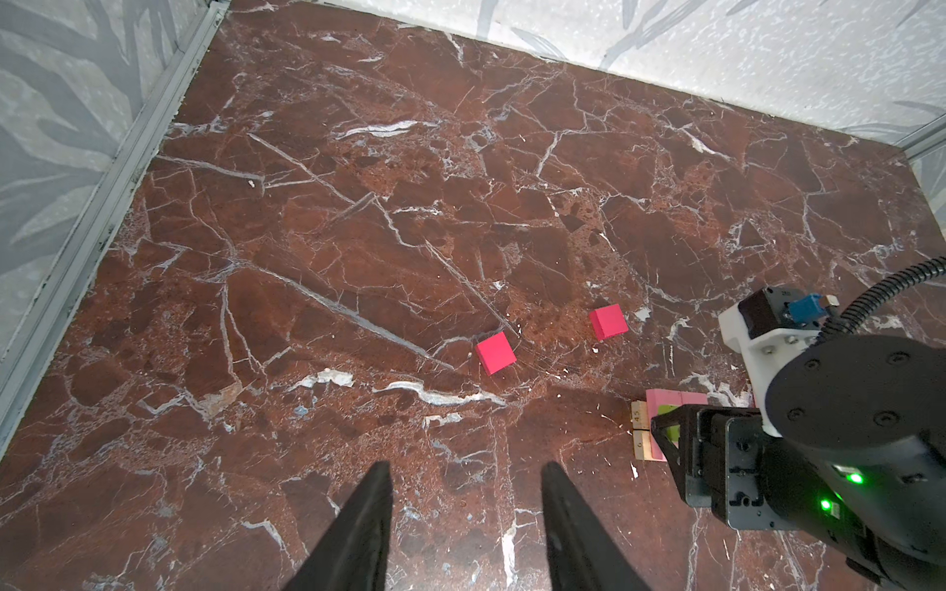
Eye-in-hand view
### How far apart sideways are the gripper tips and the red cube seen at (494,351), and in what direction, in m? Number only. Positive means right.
0.026

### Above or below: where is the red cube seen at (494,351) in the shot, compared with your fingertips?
above

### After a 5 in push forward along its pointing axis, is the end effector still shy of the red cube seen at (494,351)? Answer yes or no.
yes

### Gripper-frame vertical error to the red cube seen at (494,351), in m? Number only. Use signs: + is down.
0.104

